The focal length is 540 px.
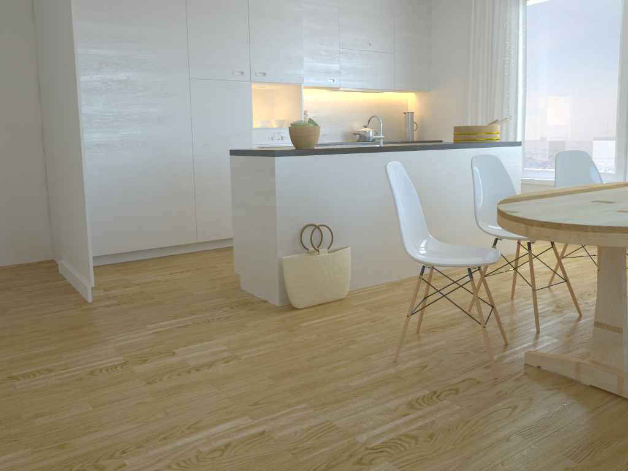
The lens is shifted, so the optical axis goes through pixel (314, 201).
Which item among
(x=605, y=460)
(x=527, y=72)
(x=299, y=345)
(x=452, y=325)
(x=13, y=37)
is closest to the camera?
(x=605, y=460)

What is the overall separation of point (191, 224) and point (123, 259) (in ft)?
2.10

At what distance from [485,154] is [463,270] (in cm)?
119

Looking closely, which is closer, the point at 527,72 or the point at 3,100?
the point at 3,100

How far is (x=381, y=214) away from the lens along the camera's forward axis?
3717 mm

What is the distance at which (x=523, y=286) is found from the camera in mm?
3628

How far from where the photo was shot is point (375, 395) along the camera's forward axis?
2150mm

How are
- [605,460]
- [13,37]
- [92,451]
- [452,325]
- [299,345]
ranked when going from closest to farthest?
[605,460]
[92,451]
[299,345]
[452,325]
[13,37]

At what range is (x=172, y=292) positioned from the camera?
3658mm

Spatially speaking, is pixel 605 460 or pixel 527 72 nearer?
pixel 605 460

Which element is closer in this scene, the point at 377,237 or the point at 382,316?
the point at 382,316

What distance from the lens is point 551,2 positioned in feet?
17.7

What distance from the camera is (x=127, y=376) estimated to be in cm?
237

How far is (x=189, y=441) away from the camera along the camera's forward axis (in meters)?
1.85

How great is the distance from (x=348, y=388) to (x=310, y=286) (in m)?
1.07

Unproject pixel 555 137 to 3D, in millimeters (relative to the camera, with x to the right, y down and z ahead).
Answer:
(2445, -642, 5485)

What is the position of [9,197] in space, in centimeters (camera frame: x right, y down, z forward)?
(-255, -3, 455)

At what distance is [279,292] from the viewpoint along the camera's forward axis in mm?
3302

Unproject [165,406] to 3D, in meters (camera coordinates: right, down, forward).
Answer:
(-0.58, 0.79, 2.10)

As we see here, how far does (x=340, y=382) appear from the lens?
2274mm

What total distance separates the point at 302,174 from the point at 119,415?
1738mm

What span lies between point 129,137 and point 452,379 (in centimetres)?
330

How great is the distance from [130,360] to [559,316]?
2.28 meters
